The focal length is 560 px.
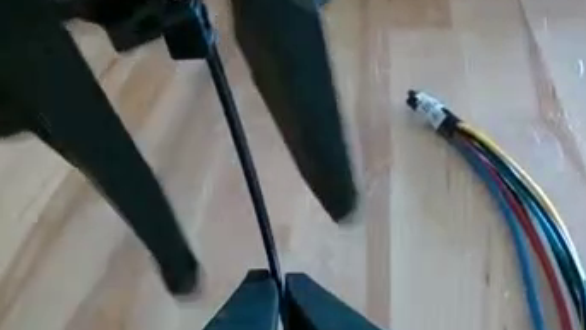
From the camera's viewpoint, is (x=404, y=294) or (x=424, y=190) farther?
(x=424, y=190)

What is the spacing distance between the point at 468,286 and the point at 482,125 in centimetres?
10.6

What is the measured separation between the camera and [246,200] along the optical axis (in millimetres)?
266

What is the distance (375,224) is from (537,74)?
148 millimetres

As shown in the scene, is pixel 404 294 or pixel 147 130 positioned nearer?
pixel 404 294

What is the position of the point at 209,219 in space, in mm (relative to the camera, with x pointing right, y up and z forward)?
(-40, -26, 258)

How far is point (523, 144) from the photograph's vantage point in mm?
280

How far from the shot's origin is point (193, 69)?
14.55 inches

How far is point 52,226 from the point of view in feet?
0.864

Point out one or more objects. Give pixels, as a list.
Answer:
- black ziptie (233,117)
- cables (527,272)

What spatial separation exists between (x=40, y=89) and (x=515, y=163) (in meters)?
0.232

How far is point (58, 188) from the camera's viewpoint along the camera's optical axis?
28.6 cm

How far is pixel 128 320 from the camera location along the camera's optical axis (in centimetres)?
21.6

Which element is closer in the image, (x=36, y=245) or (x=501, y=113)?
(x=36, y=245)

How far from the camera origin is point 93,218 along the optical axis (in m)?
0.265

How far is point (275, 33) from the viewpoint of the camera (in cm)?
9.2

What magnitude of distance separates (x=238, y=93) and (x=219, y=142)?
0.051 meters

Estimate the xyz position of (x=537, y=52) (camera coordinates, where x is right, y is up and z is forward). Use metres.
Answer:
(0.142, 0.065, 0.346)
